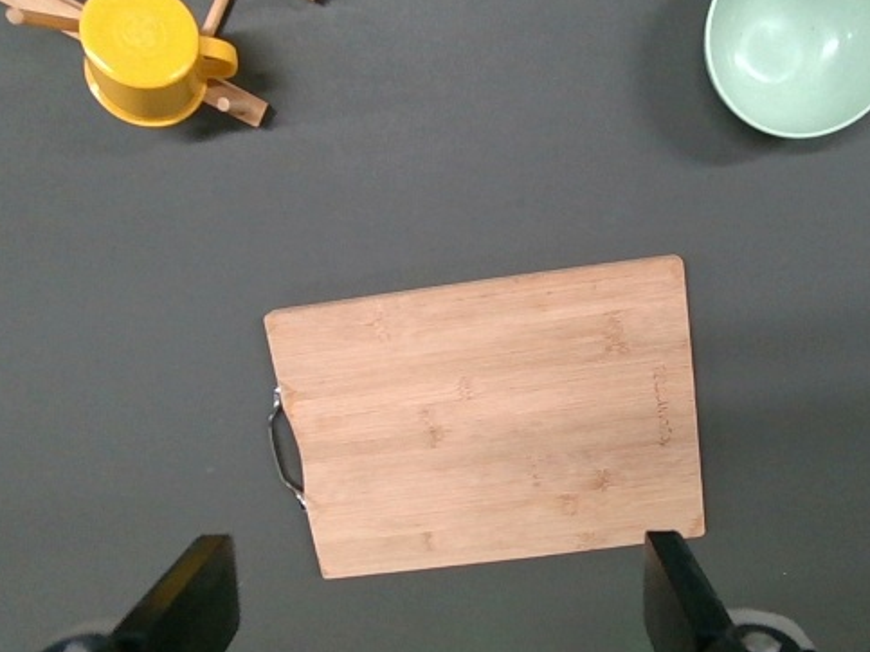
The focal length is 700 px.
Along the approach vector, what's the offset from the TCP to the cutting board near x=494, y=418? Answer: 0.394 metres
What's the left-right separation from the fingertips to the cutting board? Answer: 0.016 metres to the right
